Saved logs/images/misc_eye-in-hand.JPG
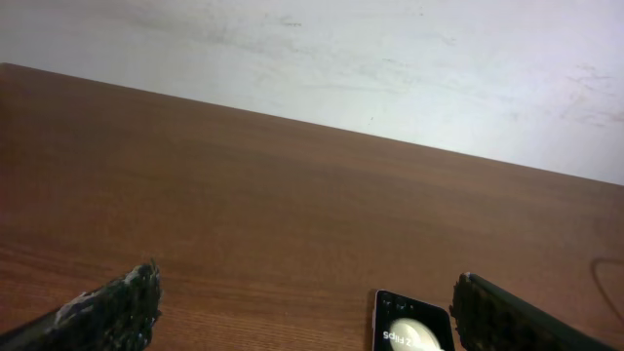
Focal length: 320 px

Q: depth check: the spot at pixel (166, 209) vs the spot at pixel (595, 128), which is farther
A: the spot at pixel (595, 128)
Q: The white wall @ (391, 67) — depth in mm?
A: about 565 mm
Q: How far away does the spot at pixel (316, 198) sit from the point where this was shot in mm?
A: about 424 mm
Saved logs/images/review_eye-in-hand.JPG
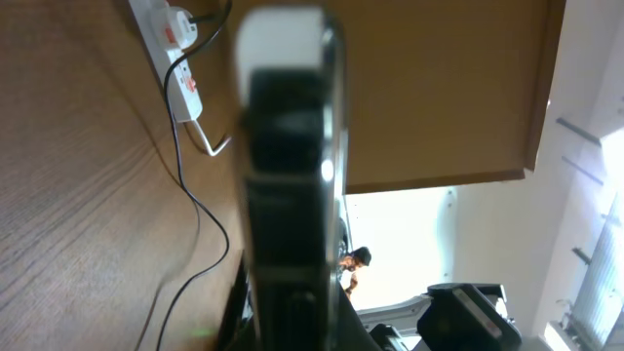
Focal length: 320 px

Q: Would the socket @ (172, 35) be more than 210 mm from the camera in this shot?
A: yes
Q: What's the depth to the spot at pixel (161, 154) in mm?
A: about 418 mm
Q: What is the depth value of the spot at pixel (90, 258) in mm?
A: about 281 mm
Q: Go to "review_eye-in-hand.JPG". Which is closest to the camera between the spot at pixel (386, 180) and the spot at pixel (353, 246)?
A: the spot at pixel (386, 180)
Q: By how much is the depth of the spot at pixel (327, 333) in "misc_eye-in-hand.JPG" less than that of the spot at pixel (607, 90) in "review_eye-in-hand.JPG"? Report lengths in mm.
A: 2166 mm
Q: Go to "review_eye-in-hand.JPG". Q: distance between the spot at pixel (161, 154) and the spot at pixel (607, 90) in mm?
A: about 3269 mm
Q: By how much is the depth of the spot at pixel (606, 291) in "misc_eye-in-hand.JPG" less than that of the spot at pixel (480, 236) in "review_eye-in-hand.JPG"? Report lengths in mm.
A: 2695 mm
